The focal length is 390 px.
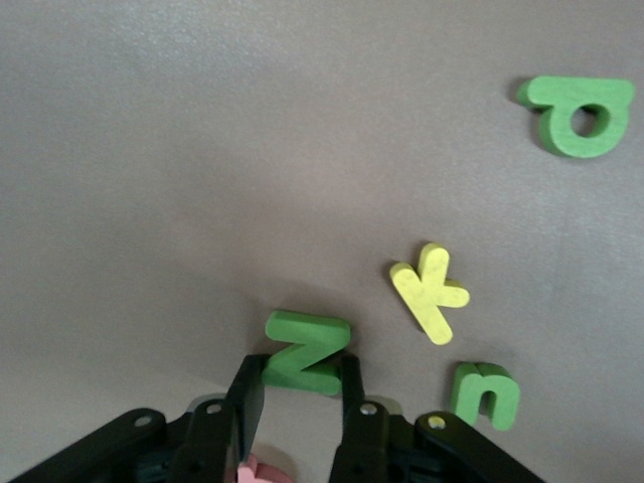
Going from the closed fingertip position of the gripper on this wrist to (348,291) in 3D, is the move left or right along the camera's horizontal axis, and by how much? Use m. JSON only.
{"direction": "right", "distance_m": 0.019}

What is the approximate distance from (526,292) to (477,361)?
0.108 feet

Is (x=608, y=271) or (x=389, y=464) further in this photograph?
(x=608, y=271)

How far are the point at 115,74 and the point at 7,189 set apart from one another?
0.200 feet

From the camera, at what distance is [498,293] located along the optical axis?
0.474 feet

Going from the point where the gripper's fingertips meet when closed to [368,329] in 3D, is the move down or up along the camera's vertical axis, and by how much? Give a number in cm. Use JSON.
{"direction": "up", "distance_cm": 3.0}

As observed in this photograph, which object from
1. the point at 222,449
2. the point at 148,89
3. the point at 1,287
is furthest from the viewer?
the point at 1,287

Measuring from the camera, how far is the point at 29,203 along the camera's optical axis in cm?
14.5

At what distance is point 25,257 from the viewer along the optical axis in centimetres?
15.0

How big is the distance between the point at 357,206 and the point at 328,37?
2.22 inches

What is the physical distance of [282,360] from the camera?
14.7 cm

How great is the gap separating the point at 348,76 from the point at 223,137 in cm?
4.7

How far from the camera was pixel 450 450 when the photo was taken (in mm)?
98

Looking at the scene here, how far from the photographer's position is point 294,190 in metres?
0.139

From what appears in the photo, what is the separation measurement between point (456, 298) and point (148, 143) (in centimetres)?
12.2

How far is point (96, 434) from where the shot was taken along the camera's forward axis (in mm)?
103

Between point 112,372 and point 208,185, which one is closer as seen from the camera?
point 208,185

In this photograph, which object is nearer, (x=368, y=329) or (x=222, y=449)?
(x=222, y=449)

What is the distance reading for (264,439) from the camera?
0.166 meters

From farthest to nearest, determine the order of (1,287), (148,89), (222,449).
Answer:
(1,287)
(148,89)
(222,449)

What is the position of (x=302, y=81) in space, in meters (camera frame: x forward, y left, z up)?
(0.130, 0.008, 0.055)

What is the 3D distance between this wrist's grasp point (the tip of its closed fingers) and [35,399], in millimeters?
114

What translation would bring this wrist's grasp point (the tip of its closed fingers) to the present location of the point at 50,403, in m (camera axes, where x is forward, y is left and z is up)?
(0.002, 0.108, -0.006)

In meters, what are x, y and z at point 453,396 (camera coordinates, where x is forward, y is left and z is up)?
(0.152, -0.050, -0.059)

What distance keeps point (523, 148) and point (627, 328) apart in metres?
0.080

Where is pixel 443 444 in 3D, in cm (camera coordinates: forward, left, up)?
(10.0, -3.1, -5.1)

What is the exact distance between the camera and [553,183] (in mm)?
134
